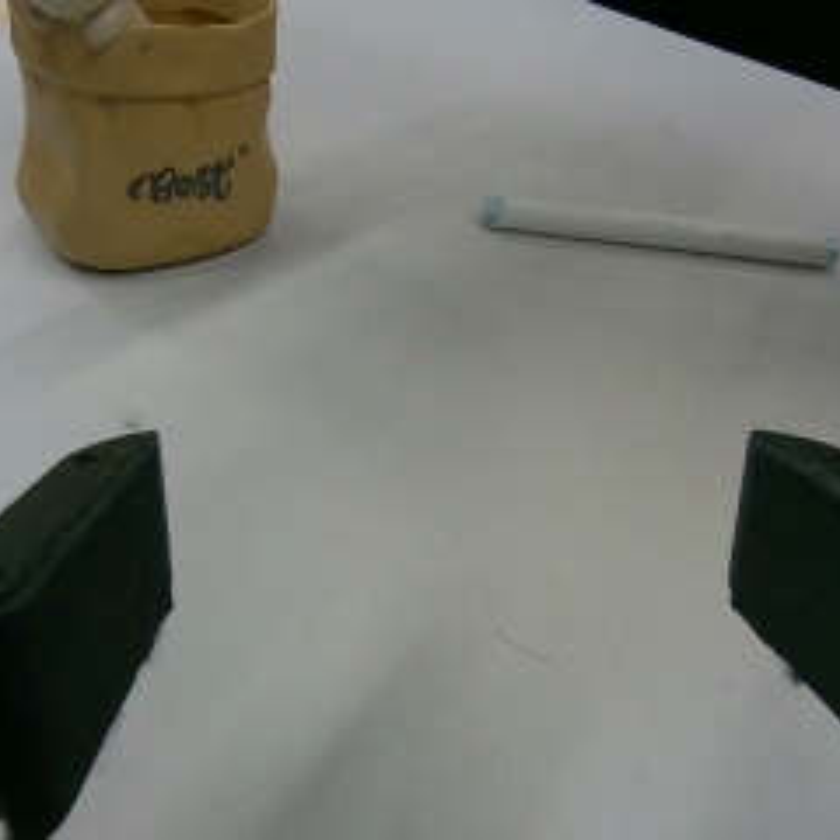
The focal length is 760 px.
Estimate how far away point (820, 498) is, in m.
0.084
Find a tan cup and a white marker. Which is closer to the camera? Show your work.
Tan cup: pixel (148, 173), depth ≈ 22.7 cm
White marker: pixel (509, 215), depth ≈ 29.5 cm
Comparison: 22.7 < 29.5
Closer to the camera: tan cup
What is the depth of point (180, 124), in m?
0.222
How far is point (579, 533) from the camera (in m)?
0.198
